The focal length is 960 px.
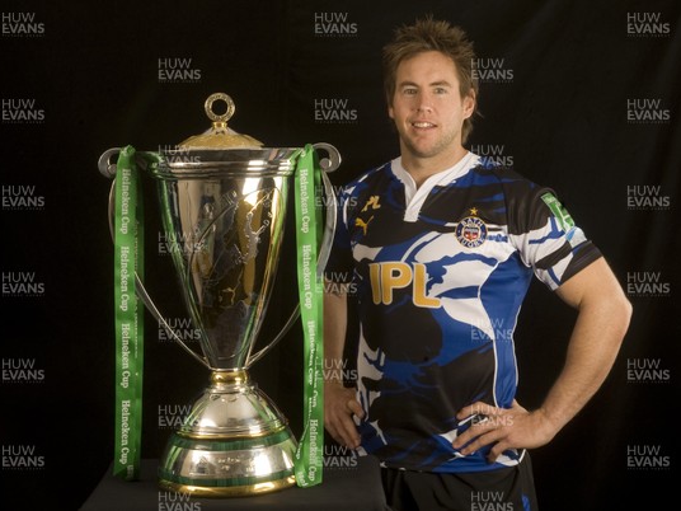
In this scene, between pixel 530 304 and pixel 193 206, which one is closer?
pixel 193 206

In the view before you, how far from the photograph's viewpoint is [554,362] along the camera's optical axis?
2.45 m

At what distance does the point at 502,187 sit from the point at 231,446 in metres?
0.94

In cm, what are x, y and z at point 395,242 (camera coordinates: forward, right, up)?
(207, 12, 3)

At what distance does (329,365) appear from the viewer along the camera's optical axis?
2.30m

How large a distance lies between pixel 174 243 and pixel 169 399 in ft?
3.74

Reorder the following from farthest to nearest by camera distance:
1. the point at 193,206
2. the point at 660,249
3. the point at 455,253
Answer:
1. the point at 660,249
2. the point at 455,253
3. the point at 193,206

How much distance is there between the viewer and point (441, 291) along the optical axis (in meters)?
2.04

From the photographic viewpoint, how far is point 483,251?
2.03 meters

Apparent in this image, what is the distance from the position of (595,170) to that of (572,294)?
461 mm

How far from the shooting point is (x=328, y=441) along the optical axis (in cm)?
245

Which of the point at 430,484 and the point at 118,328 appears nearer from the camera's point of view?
the point at 118,328

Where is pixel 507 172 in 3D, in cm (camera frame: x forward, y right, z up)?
(211, 37, 18)

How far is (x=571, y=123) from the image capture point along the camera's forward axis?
2.40 m

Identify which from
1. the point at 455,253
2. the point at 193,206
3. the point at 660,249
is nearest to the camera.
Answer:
the point at 193,206

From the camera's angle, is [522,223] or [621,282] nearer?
[522,223]

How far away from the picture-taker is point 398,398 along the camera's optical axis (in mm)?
2085

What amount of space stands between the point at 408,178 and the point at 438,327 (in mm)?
342

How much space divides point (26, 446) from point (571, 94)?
168 centimetres

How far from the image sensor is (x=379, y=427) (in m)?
2.12

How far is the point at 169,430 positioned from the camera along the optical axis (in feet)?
8.31

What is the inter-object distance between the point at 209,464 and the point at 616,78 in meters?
1.51

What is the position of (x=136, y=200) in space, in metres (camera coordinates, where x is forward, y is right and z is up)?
(1.49, -0.32, 0.09)
